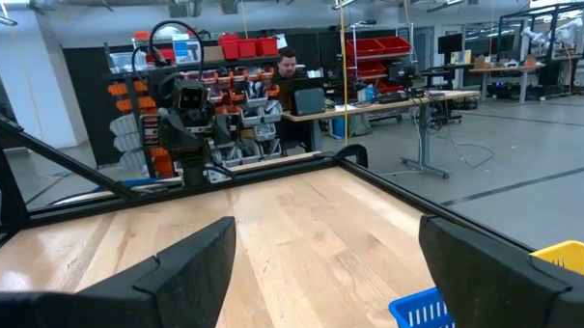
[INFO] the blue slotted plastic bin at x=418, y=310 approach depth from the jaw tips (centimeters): 11
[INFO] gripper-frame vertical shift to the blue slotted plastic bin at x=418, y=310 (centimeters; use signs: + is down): 14
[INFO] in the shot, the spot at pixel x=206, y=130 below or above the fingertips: above
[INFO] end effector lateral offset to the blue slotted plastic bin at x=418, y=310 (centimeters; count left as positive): -9
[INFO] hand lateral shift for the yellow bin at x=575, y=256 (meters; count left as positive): -0.27
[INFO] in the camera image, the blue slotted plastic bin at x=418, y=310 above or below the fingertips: below
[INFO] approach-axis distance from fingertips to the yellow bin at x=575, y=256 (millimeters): 164
